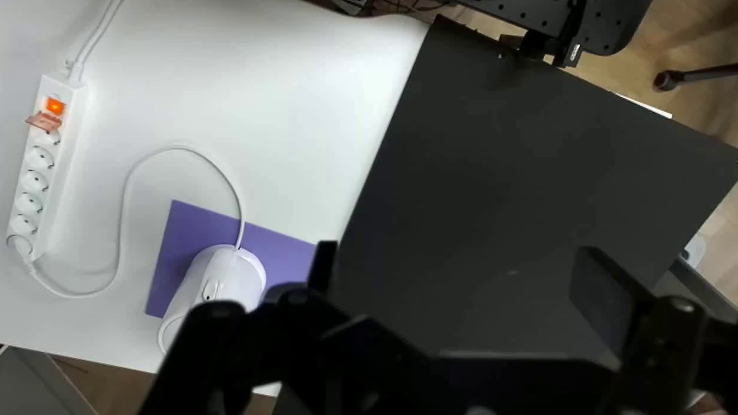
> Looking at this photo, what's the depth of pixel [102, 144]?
About 692 mm.
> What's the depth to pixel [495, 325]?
About 870 mm.
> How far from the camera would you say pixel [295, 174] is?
About 724 mm.
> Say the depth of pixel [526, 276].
About 821 mm.
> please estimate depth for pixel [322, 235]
About 773 mm.
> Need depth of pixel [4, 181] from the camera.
About 711 mm.
